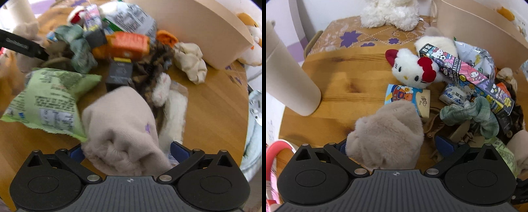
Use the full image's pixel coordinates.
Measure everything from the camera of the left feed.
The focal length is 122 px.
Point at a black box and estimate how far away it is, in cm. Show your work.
Location: (119, 73)
Edges: (107, 75), (131, 77)
Size in the image = √((131 − 107)² + (77 − 75)²) = 24 px
Physical size ≈ 2.9 cm
Depth = focal length × physical size / size in the image = 122 × 2.9 / 24 = 14.7 cm
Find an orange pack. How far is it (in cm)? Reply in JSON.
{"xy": [129, 44], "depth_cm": 13.7}
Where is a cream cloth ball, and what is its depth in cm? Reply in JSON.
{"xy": [189, 65], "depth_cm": 16.3}
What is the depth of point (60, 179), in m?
0.05
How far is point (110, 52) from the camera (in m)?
0.15
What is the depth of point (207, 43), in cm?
16.2
